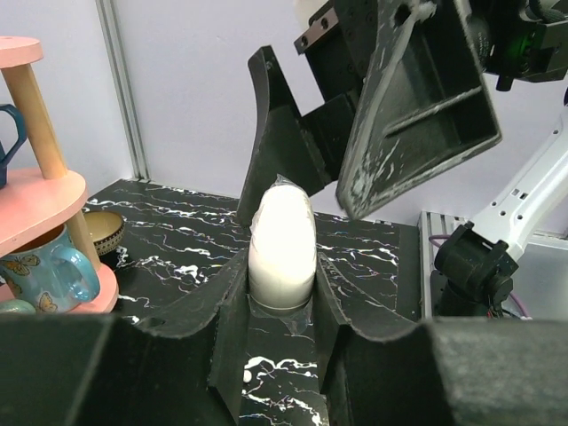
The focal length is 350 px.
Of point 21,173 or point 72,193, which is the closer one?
point 72,193

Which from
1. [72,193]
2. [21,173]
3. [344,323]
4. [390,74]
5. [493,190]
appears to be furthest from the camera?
[493,190]

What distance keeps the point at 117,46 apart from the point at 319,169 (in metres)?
0.762

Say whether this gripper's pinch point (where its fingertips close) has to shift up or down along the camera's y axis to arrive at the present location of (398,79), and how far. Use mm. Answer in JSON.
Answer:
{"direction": "up", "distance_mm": 74}

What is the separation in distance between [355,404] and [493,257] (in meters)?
0.415

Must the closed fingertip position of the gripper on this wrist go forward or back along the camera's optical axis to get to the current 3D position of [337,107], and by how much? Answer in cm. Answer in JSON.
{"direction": "forward", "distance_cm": 6.0}

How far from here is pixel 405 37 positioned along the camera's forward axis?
0.430 feet

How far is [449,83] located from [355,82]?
66mm

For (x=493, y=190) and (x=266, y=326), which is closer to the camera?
(x=266, y=326)

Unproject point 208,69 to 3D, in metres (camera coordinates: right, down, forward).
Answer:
(-0.169, -0.321, 0.753)

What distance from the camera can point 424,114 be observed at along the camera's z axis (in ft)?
0.464

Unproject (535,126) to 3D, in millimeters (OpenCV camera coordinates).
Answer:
(470, -169, 642)

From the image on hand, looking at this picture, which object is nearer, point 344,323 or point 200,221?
point 344,323

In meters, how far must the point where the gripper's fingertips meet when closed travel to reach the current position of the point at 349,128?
0.102

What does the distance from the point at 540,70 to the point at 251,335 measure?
0.430m

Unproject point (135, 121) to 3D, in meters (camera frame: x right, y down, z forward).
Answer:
(-0.379, -0.240, 0.870)

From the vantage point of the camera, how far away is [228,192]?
2.768 feet

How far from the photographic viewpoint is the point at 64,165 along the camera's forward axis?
1.526ft

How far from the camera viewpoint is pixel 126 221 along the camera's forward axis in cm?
72.5

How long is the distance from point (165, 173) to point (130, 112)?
176 mm

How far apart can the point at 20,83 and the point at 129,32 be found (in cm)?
45.5

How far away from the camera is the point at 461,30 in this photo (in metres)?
0.138

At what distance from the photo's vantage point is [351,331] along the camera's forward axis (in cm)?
6.8

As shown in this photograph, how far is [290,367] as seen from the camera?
0.445m

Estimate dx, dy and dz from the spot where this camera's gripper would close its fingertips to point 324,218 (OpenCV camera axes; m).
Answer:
(0.086, -0.014, 0.598)

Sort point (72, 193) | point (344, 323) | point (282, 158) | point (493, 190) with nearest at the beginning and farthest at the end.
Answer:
point (344, 323)
point (282, 158)
point (72, 193)
point (493, 190)

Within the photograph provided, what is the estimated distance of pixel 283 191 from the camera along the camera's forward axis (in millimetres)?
140
